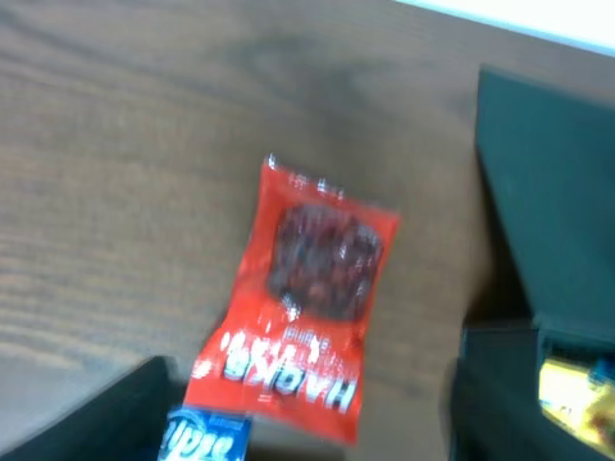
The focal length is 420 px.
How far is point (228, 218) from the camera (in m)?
0.31
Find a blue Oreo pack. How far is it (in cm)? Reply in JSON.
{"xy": [208, 434], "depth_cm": 25.1}
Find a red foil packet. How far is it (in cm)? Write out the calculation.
Location: (279, 363)
Opposite edges: (271, 416), (327, 185)
Apparent size = sqrt((327 - 271)^2 + (416 - 185)^2) = 238 px
Physical size ≈ 16.2 cm
Distance = focal length * physical size / apparent size = 420 * 16.2 / 238 = 28.6 cm
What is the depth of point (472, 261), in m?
0.34
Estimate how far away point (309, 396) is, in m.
0.27
